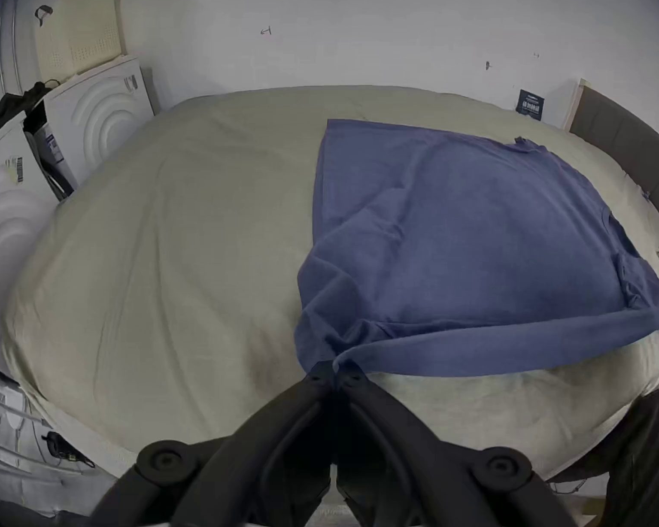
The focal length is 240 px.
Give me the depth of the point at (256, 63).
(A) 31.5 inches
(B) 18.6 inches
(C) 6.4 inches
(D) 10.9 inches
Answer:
(A)
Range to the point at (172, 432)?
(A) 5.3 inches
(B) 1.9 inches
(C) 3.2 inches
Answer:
(A)
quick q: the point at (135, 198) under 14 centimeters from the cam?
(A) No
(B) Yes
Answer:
(A)
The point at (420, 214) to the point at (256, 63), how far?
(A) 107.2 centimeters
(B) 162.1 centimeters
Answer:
(A)
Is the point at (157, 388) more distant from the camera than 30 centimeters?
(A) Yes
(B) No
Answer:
(B)
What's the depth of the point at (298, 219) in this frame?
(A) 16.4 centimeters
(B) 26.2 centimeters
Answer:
(B)
